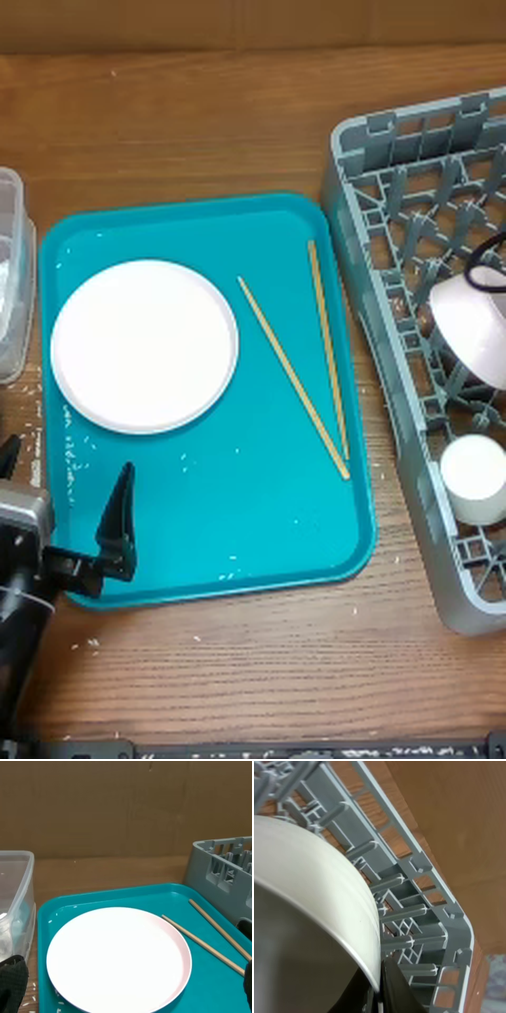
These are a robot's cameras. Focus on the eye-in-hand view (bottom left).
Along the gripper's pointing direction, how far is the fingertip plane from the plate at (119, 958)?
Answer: Approximately 16.6 centimetres.
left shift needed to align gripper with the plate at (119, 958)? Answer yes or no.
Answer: yes
